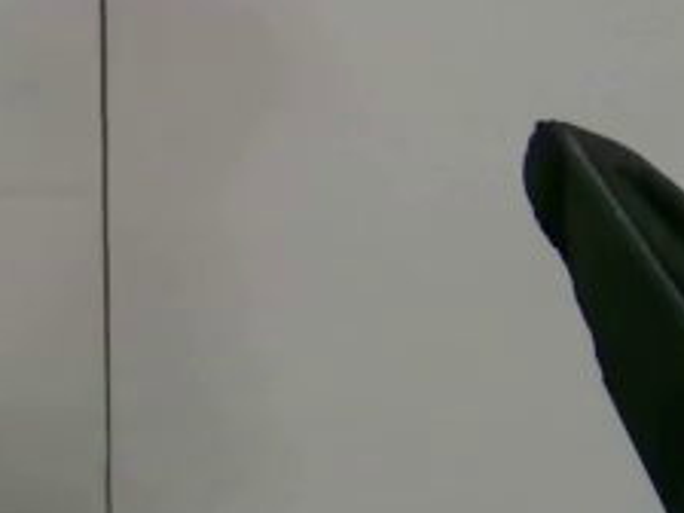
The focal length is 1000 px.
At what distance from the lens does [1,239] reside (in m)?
0.423

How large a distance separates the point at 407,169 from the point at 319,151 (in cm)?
4.4

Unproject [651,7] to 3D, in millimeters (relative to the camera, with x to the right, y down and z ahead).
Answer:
(117, -98, 423)

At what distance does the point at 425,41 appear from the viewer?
405 mm

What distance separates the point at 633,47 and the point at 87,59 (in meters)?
0.222

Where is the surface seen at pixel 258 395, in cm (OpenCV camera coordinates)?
(-4.7, 7.5, 55.2)

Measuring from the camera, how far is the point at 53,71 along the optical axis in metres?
0.366

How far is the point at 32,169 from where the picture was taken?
1.308 feet

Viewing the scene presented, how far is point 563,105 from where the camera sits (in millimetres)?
451

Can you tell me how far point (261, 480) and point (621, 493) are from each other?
0.261 meters

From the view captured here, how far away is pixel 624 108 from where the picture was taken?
46.2cm

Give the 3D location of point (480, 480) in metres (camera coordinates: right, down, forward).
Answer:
(0.081, 0.140, 0.681)

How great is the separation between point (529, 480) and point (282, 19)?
415 mm

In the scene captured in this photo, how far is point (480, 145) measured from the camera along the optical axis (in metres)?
0.457

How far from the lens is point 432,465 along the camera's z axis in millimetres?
650

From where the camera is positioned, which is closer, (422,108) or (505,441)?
(422,108)

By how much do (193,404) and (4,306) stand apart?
0.131m

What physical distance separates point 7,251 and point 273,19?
159 millimetres

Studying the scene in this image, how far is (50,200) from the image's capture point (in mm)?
413
